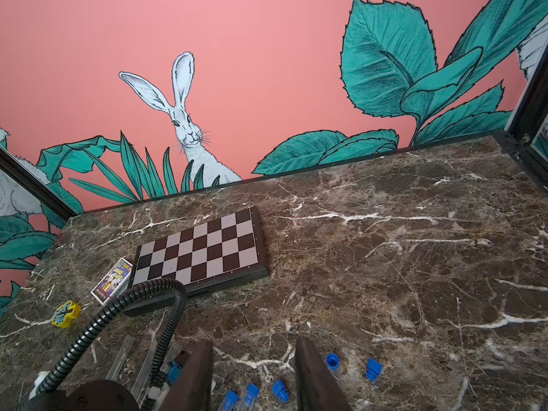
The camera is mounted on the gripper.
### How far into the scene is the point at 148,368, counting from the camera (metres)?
0.363 m.

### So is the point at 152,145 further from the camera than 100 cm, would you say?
No.

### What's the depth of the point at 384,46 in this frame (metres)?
0.457 m.

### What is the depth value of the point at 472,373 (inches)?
11.6 in.

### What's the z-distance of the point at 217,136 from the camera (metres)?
0.573 m.

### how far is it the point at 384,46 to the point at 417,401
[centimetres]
49.9 cm.

